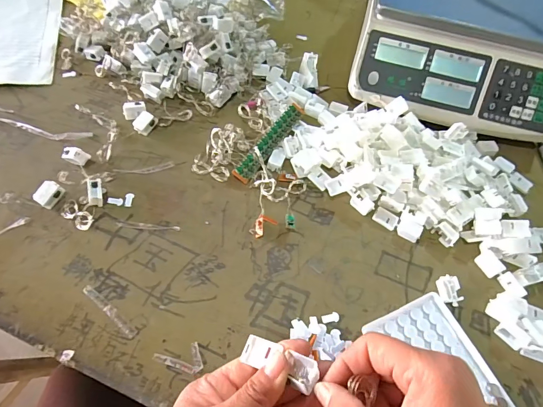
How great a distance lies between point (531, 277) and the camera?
389mm

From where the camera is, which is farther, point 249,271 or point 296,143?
point 296,143

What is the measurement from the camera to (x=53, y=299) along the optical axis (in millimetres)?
346

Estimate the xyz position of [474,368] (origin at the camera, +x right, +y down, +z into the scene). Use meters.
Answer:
(0.194, 0.158, 0.342)

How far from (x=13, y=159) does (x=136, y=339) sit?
0.891ft

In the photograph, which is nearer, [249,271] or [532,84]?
[249,271]

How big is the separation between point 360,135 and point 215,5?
1.036 ft

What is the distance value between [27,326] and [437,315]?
0.40 m

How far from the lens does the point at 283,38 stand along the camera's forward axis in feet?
1.93

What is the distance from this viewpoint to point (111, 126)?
0.46 m

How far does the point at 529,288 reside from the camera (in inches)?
15.53

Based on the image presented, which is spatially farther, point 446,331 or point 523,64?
point 523,64

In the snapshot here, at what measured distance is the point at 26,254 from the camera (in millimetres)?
367

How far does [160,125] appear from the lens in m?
0.47

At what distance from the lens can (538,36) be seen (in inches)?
17.85

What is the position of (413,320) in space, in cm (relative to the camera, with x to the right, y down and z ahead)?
(14.3, 11.8, 35.9)

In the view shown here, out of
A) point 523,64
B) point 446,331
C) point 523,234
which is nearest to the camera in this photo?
point 446,331

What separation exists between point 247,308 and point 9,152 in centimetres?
34.7

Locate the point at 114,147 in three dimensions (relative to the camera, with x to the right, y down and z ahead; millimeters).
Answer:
(-195, -70, 444)

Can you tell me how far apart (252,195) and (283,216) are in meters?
0.04

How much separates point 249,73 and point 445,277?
14.41 inches

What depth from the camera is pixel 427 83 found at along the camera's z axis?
47.7cm

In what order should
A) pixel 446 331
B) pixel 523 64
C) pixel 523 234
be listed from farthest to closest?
1. pixel 523 64
2. pixel 523 234
3. pixel 446 331
